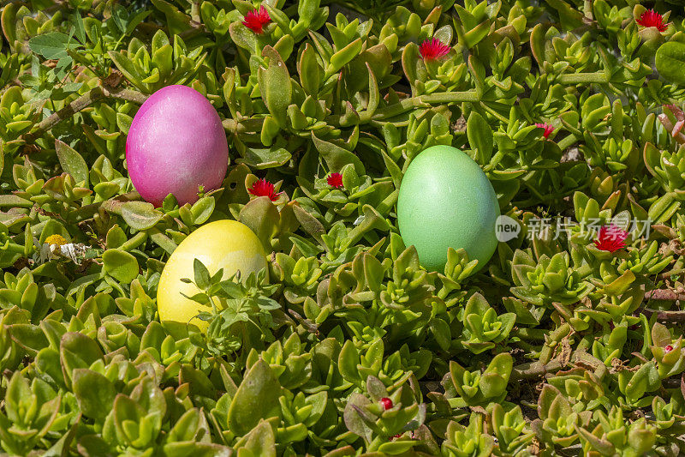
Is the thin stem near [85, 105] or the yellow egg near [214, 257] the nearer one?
the yellow egg

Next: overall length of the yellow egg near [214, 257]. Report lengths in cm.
4.9 centimeters

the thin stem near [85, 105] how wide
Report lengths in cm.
0.6 centimeters

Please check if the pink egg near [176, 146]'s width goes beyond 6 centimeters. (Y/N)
N

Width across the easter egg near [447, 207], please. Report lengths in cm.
4.2 centimeters

